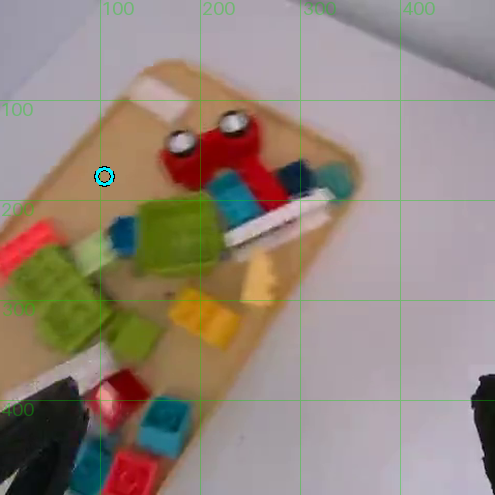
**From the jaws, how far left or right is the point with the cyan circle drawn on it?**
17.8 centimeters to the left.

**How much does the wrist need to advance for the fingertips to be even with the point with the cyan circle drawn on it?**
33.2 centimeters.

